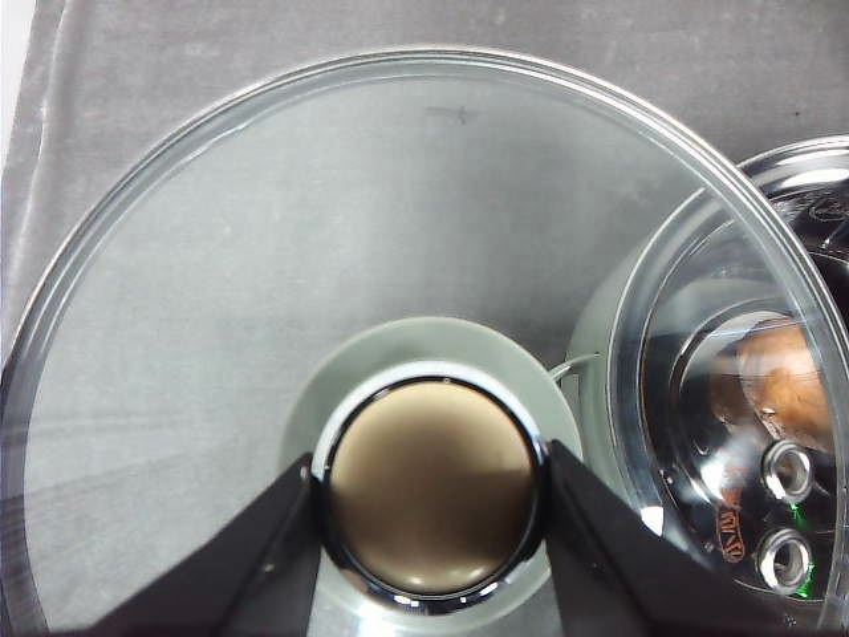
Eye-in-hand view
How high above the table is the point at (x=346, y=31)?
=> 0 cm
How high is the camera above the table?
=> 40 cm
